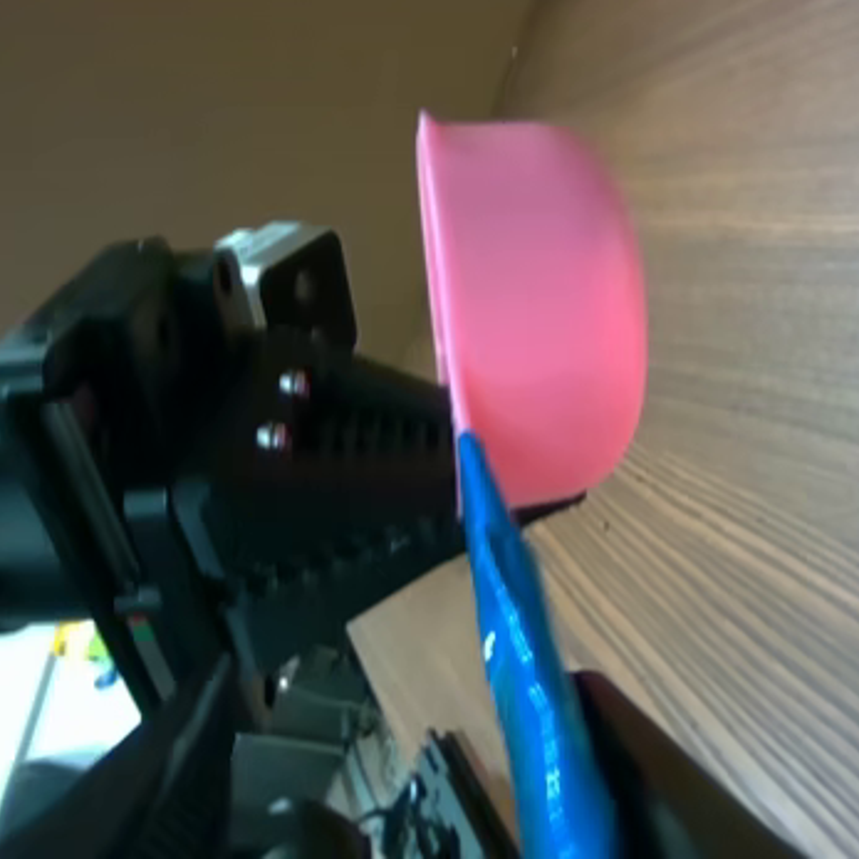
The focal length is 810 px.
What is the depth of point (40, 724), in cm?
251.5
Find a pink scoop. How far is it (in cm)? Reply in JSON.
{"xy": [535, 263], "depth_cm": 12.2}
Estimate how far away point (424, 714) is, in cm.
59.7
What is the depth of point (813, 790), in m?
0.292
